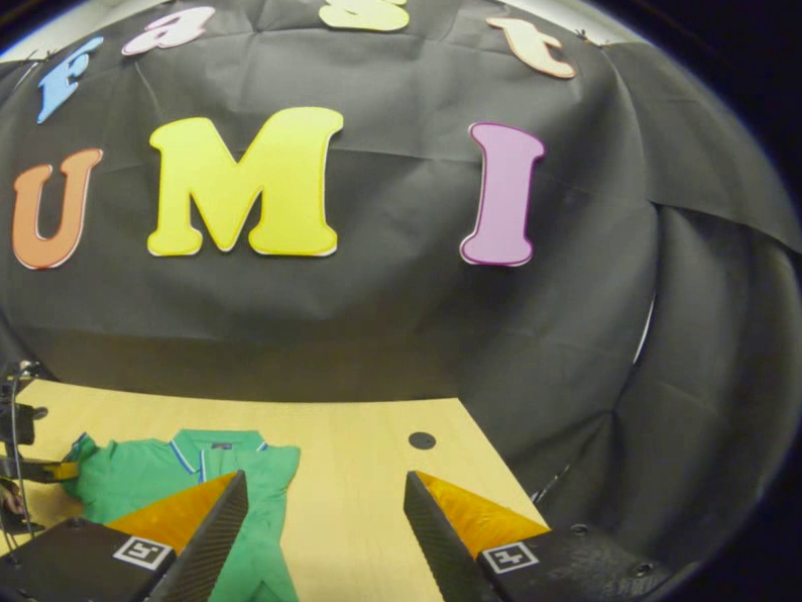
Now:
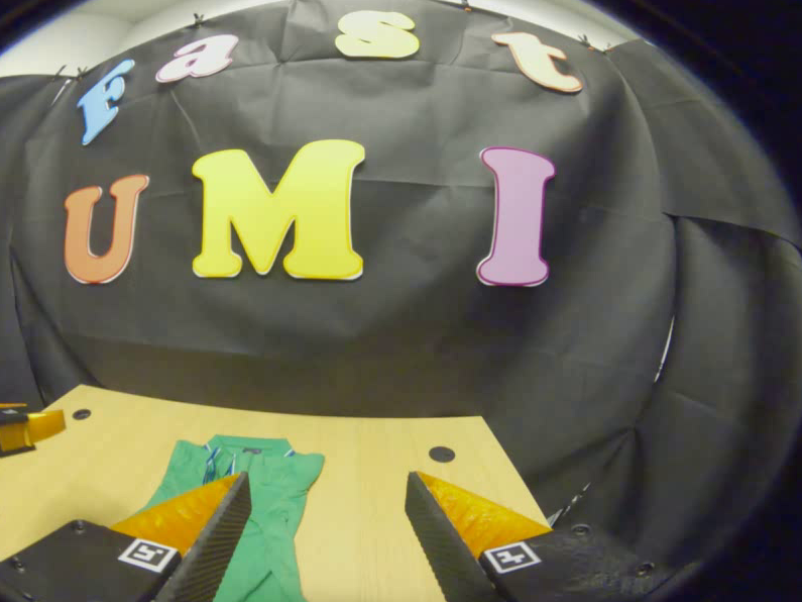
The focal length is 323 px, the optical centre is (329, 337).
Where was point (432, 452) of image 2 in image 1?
[411, 438]
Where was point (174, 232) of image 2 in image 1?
[128, 209]
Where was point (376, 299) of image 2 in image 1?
[351, 277]
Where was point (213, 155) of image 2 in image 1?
[174, 124]
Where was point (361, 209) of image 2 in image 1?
[337, 181]
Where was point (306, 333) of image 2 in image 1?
[273, 316]
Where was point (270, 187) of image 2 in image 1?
[236, 156]
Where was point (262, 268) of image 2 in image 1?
[225, 244]
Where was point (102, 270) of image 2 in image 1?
[51, 253]
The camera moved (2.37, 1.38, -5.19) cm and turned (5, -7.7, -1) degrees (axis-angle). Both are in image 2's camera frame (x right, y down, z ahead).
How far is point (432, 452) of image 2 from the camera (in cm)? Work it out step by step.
Match in image 1: (411, 438)
Lens distortion: too large to triangulate
Depth by eye ≈ 58.9 cm
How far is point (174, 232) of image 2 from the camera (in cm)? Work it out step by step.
Match in image 1: (128, 209)
Lens distortion: too large to triangulate
Depth by eye ≈ 60.1 cm
